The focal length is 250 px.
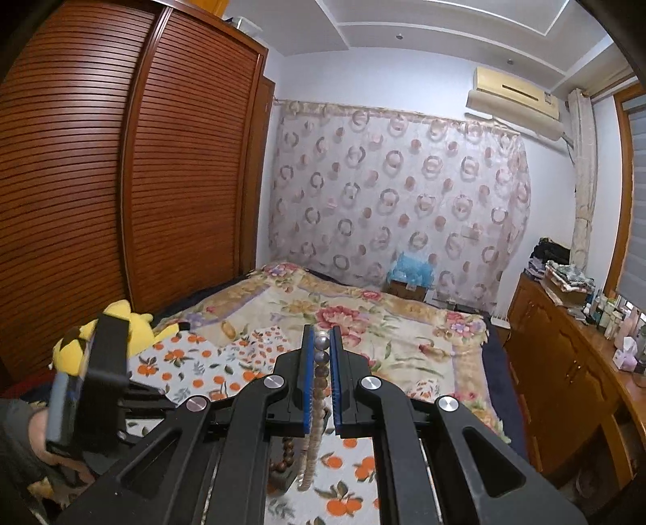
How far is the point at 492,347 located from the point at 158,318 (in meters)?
1.579

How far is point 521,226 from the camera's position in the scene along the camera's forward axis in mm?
1515

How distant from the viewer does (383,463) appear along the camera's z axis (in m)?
0.048

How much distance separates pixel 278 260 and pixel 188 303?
1.512m

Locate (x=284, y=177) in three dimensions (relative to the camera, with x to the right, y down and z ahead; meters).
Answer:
(-0.355, -0.896, 2.203)

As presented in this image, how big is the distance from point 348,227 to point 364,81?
1.377 m

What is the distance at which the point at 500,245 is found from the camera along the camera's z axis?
64.24 inches

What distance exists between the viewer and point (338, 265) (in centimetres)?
226.4

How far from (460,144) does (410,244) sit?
3.161ft

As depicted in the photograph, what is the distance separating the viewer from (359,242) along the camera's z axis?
213.4 centimetres

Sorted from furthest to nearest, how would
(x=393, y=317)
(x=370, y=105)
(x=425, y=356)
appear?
(x=370, y=105) → (x=393, y=317) → (x=425, y=356)

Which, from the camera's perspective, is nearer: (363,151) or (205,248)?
(205,248)

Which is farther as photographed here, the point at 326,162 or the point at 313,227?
the point at 313,227

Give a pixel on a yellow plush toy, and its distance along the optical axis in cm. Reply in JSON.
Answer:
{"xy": [141, 334], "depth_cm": 61.8}

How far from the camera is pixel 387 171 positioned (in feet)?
6.148

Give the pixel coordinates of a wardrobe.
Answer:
(101, 182)

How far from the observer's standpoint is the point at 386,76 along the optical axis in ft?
5.333

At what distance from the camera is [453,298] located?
74.87 inches

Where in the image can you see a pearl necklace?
[319,364]

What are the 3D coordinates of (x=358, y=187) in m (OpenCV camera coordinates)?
(0.311, -0.712, 2.001)
